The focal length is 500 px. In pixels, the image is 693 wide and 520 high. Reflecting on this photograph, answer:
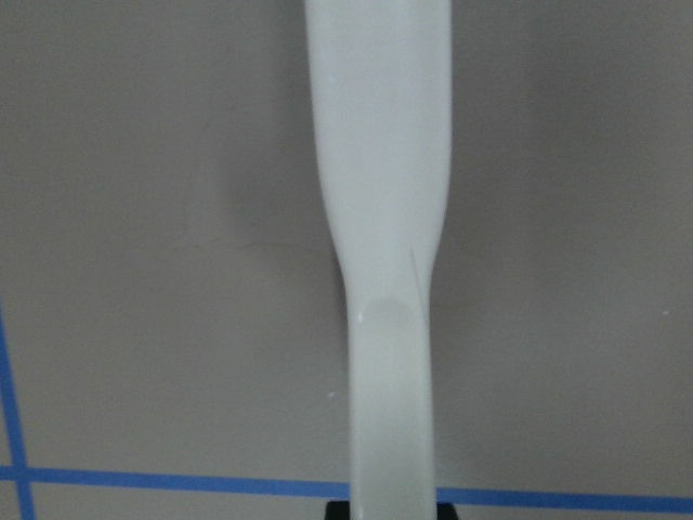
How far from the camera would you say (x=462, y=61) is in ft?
0.78

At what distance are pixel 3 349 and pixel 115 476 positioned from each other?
0.10m

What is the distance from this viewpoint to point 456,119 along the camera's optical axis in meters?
0.24

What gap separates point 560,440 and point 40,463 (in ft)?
1.00

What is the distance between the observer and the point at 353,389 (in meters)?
0.15

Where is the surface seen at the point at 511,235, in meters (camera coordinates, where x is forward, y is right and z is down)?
(0.250, 0.082, -0.011)

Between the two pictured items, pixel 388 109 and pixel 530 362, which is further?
pixel 530 362

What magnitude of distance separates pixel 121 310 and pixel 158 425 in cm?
7.1

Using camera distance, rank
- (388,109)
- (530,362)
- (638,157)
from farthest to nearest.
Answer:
(530,362), (638,157), (388,109)

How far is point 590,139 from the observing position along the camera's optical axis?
238 millimetres

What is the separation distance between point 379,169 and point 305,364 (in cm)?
15.6

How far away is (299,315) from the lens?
26.9cm

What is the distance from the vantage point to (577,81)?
234 mm

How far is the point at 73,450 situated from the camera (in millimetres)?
298

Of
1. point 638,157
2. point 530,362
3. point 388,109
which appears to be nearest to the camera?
point 388,109

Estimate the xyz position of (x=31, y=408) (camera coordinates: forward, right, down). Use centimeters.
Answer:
(29.5, -18.7, 8.9)

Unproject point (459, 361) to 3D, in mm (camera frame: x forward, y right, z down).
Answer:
(265, 59, 55)

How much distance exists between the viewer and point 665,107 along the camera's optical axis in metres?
0.23

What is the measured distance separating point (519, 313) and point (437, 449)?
88 mm

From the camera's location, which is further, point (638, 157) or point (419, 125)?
point (638, 157)

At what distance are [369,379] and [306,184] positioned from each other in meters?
0.13

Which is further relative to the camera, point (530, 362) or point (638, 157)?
point (530, 362)

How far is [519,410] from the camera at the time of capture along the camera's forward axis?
268 millimetres
